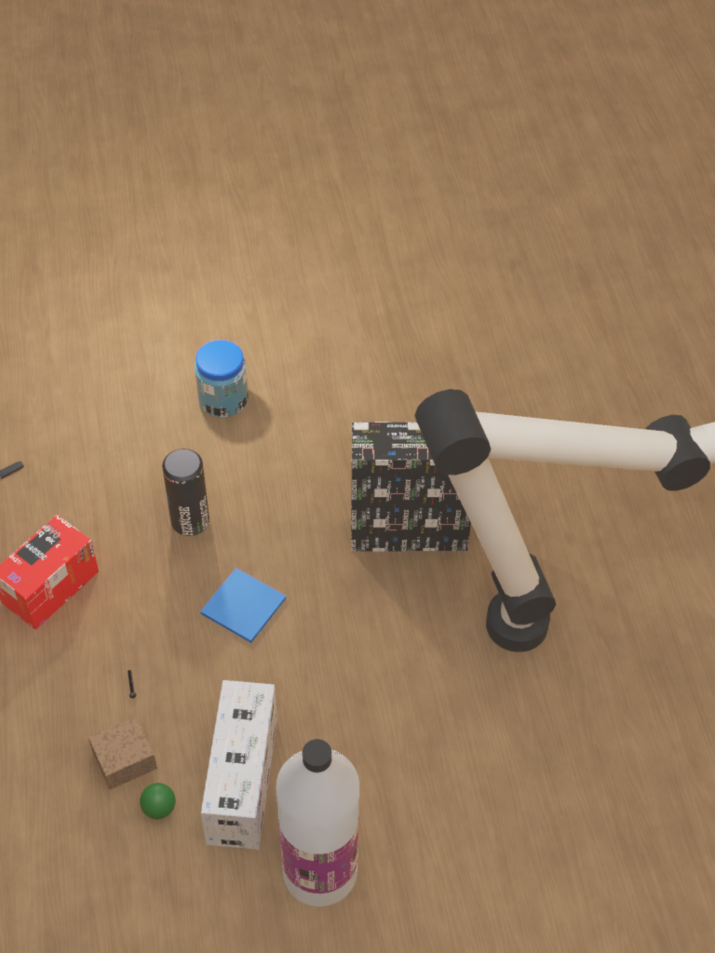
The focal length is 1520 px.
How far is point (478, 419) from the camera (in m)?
1.591
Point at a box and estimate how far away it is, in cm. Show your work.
Pixel: (123, 753)
Opposite edges: (111, 726), (134, 778)
Size in the image = sqrt((134 - 111)^2 + (778 - 726)^2) = 57 px
Physical size ≈ 6.9 cm
Depth = focal length * physical size / size in the image = 1520 * 6.9 / 57 = 184.0 cm
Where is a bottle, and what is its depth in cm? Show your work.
Pixel: (318, 824)
Opposite edges: (278, 822), (357, 822)
Size in the image = 357 - 278 = 79 px
Physical size ≈ 8.5 cm
Depth = focal length * physical size / size in the image = 1520 * 8.5 / 79 = 163.5 cm
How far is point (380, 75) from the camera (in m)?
2.646
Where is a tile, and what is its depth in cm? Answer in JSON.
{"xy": [243, 605], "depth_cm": 199.6}
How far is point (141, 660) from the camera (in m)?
1.954
